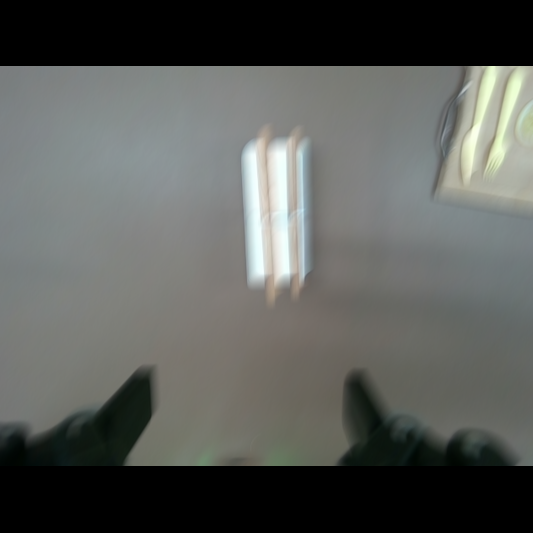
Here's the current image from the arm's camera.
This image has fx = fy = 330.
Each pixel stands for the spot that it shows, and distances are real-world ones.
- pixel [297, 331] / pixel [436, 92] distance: 48.7cm
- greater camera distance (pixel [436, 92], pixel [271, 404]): pixel [271, 404]
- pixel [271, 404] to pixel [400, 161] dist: 53.2cm
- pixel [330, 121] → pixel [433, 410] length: 61.1cm
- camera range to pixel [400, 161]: 57.4cm
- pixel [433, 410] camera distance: 67.2cm
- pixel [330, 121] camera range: 56.2cm
